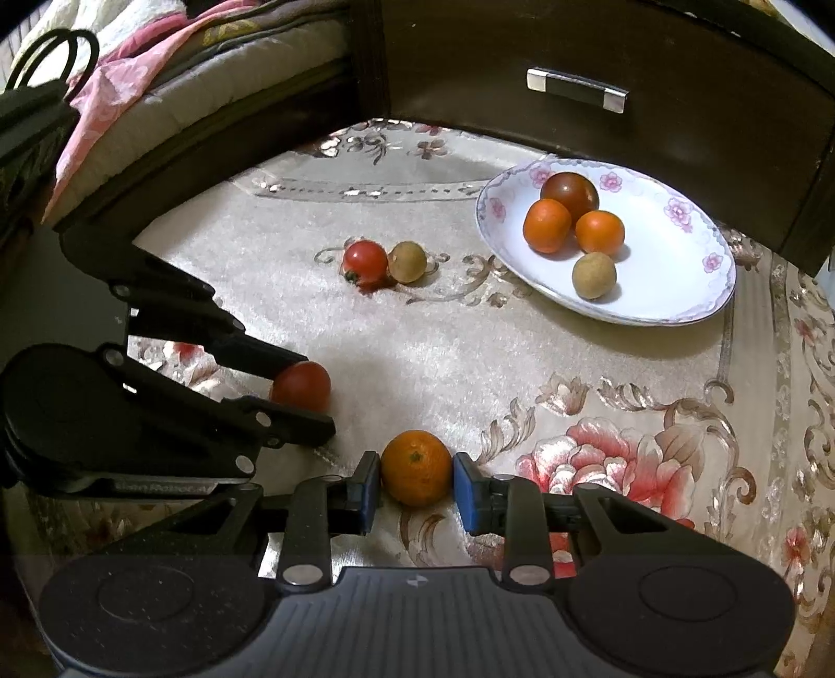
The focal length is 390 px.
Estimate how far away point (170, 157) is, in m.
0.275
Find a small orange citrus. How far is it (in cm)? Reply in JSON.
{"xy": [416, 467], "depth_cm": 13.2}
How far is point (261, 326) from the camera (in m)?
0.232
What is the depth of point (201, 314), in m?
0.149
